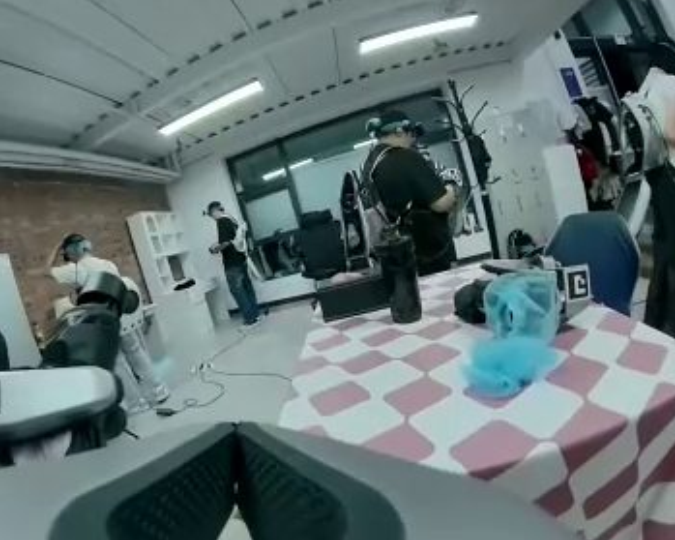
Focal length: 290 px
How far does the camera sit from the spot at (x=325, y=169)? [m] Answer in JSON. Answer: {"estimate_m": 4.55}
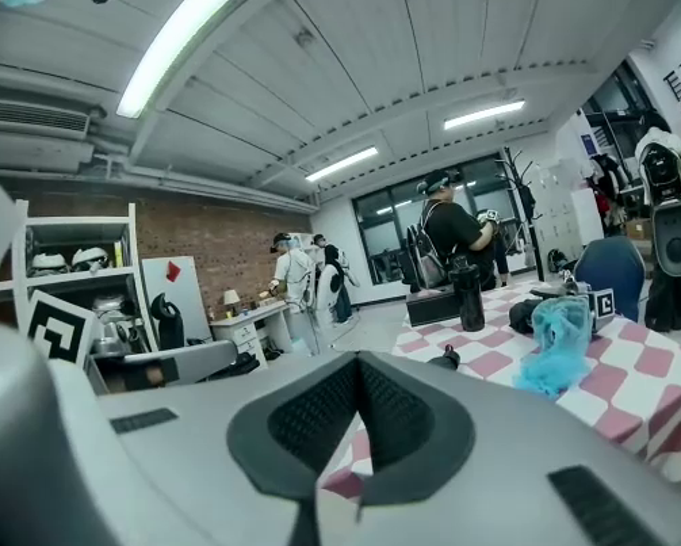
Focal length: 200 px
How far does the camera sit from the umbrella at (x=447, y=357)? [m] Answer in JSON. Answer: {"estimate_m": 0.38}
